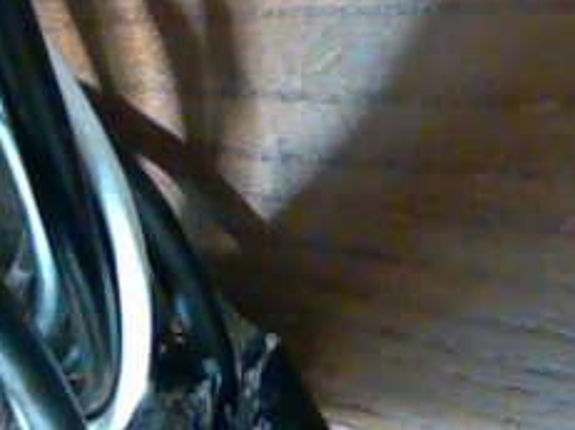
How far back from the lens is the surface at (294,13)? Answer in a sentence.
The depth of the surface at (294,13) is 2.7 inches.
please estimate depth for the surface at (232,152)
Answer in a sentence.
The surface at (232,152) sits 3.2 inches from the camera.
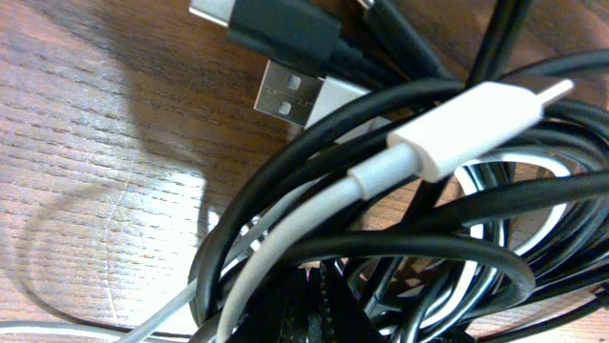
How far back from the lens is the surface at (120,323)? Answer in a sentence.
The depth of the surface at (120,323) is 4.2 inches.
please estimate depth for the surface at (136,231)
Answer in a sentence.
The surface at (136,231) sits 3.4 inches from the camera.
